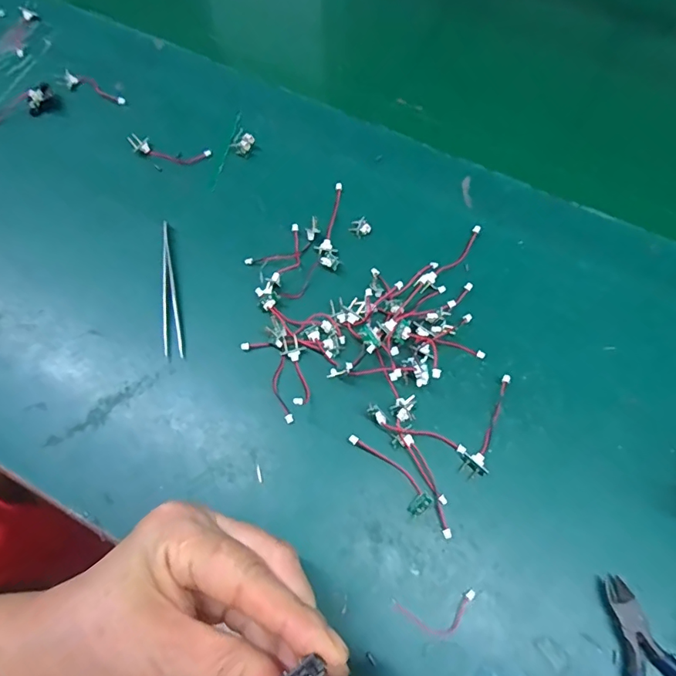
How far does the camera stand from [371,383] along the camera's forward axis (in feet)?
0.99

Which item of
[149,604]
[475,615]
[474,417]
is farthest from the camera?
[474,417]

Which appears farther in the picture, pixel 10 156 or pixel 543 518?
pixel 10 156

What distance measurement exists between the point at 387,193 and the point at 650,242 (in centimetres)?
19.4

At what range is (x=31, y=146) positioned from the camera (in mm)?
380

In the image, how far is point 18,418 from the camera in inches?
11.53

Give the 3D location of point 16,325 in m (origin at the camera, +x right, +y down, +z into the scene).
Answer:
(-0.214, -0.008, 0.320)

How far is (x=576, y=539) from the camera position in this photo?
0.27 meters

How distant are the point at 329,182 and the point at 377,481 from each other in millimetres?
221

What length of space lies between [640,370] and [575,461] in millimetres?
80

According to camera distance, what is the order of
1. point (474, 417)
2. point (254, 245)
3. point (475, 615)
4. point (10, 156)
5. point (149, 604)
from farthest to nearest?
point (10, 156)
point (254, 245)
point (474, 417)
point (475, 615)
point (149, 604)

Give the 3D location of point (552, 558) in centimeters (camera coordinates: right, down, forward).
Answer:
(11.9, 12.2, 26.6)

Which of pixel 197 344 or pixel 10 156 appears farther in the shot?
pixel 10 156

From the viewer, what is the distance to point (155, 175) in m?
0.37

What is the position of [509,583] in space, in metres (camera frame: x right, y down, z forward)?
(0.093, 0.133, 0.260)

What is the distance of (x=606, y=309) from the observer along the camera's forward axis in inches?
13.02

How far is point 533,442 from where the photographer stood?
29.1 cm

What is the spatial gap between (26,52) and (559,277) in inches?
19.36

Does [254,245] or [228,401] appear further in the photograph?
[254,245]

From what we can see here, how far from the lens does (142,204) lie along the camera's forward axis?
349mm

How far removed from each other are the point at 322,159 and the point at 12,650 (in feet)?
1.12

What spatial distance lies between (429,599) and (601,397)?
0.538ft

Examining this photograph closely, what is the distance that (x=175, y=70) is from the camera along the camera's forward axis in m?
0.42
